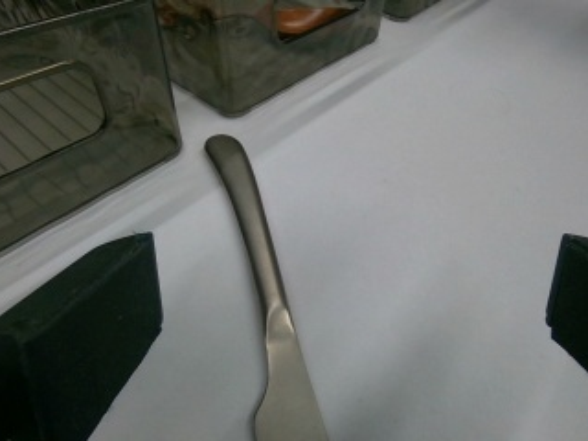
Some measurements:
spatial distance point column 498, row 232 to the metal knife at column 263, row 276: 11 centimetres
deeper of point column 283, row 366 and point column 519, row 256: point column 519, row 256
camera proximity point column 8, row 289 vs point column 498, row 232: point column 8, row 289
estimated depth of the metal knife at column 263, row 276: 16 centimetres
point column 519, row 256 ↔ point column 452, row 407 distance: 8 centimetres
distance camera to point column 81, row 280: 7 centimetres
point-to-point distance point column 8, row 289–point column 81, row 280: 11 centimetres
